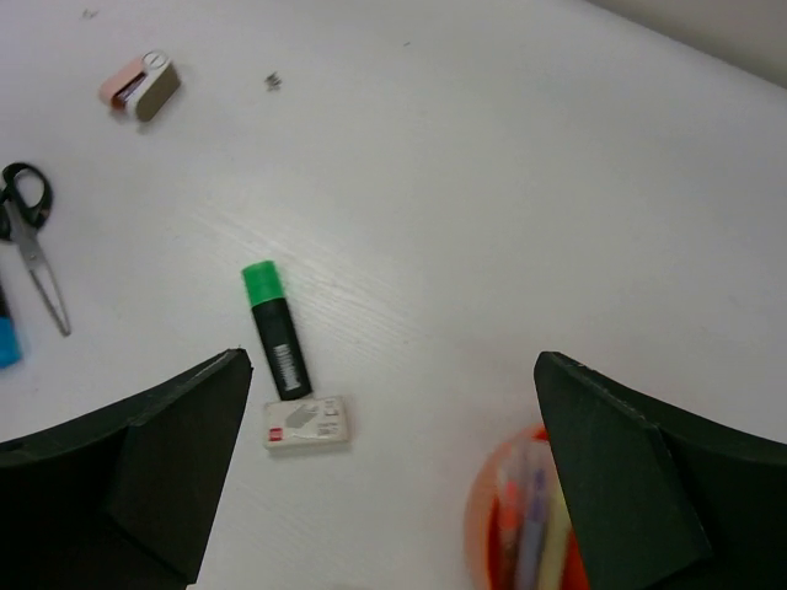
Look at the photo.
Work out how long the white eraser is.

I'd put the white eraser at 5.5 cm.

Quick check: width of the white eraser?

Something like 3.1 cm.

For this image, determine the depth of the white eraser.

About 32.3 cm.

